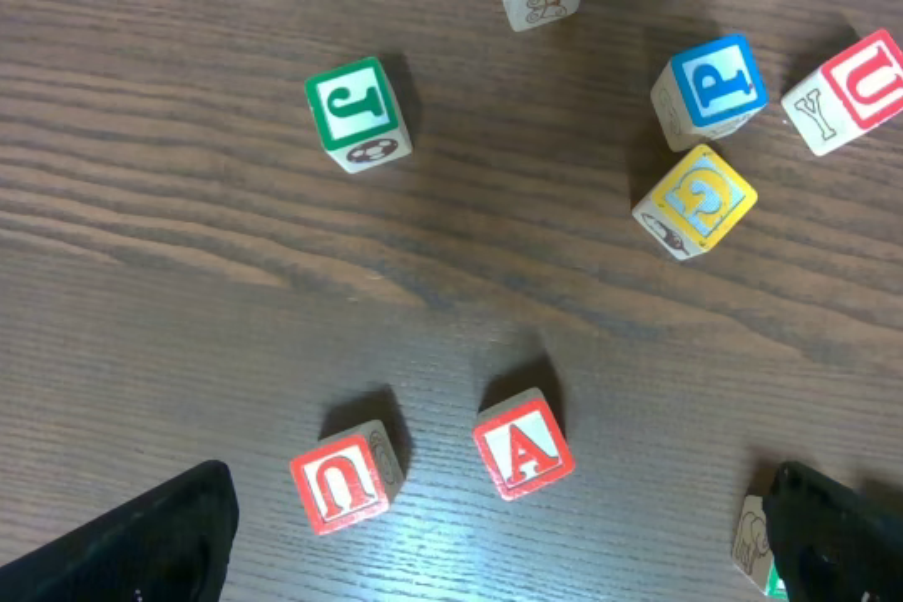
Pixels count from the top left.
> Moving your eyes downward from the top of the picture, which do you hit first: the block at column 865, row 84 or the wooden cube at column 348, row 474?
the block
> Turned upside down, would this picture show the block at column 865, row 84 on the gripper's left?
yes
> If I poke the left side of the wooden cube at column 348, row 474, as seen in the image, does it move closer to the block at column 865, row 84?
yes
